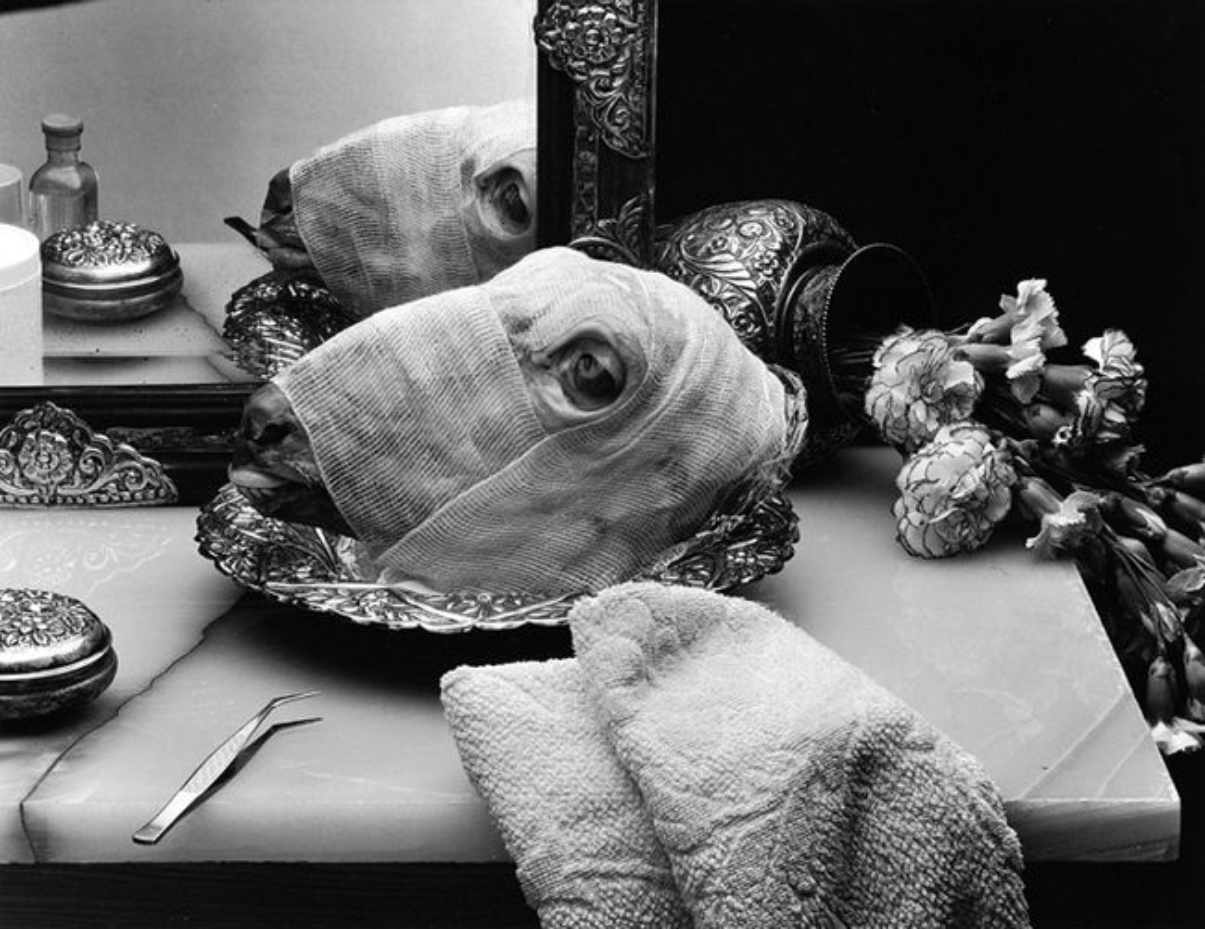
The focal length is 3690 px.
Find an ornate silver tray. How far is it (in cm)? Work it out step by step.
Pixel: (392, 605)
Edges: (225, 572), (798, 538)
Span in pixels = √((798 - 225)² + (572 - 538)²) = 574 px
Real span ≈ 23.4 cm
Distance from the camera = focal length × real span / span in pixels = 3690 × 23.4 / 574 = 150.4 cm
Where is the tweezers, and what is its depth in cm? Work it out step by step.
Pixel: (212, 770)
Edges: (138, 842), (316, 690)
Span in pixels = √((316 - 138)² + (842 - 690)²) = 234 px
Real span ≈ 8.9 cm
Distance from the camera = focal length × real span / span in pixels = 3690 × 8.9 / 234 = 140.3 cm
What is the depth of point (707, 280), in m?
1.604
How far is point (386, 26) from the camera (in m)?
1.582
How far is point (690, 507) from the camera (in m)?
1.504
